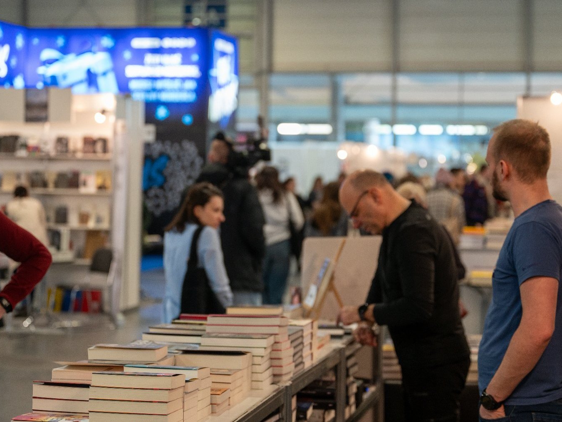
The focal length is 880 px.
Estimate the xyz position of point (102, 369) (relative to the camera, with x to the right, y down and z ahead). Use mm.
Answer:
(-494, 439, 2419)

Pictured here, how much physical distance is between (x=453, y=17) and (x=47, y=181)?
37.5 feet

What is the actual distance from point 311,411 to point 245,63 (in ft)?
54.8

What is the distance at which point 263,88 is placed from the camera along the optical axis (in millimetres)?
19782

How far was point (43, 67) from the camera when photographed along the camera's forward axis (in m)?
14.6

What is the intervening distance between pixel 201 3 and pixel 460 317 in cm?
1679

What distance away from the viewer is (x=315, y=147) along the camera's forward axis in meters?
18.7

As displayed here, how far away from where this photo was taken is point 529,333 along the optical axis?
2.30m

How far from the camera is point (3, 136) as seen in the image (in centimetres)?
1030

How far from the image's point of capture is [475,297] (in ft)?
25.7

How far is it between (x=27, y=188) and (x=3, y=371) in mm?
3116

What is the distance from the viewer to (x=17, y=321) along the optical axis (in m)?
9.51

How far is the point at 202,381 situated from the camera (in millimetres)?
2378

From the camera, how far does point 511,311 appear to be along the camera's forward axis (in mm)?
2428

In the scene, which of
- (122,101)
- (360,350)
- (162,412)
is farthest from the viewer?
(122,101)

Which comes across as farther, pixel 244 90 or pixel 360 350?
pixel 244 90

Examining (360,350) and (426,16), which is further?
(426,16)

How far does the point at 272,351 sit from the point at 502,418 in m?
0.82

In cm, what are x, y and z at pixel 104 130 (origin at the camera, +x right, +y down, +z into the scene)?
(-208, -95, 1026)

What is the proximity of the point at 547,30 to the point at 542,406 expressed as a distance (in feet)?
57.2

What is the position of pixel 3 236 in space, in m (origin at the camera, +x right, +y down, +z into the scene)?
(-0.93, 0.09, 2.92)

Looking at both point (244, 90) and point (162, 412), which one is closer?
point (162, 412)

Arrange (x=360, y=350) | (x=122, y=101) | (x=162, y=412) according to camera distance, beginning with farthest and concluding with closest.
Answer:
(x=122, y=101) > (x=360, y=350) > (x=162, y=412)
